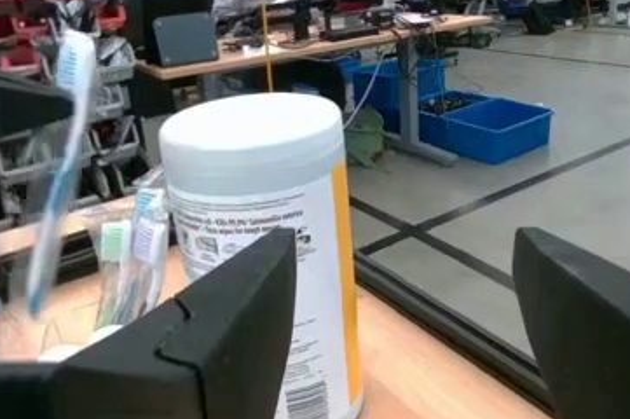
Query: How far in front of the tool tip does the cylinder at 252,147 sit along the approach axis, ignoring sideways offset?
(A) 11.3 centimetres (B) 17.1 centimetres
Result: B
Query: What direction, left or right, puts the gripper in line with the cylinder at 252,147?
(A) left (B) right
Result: A
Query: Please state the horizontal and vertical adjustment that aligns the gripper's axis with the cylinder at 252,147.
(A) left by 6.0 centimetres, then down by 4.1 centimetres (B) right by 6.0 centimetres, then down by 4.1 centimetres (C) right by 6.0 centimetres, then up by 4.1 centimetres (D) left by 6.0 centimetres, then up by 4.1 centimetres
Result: A
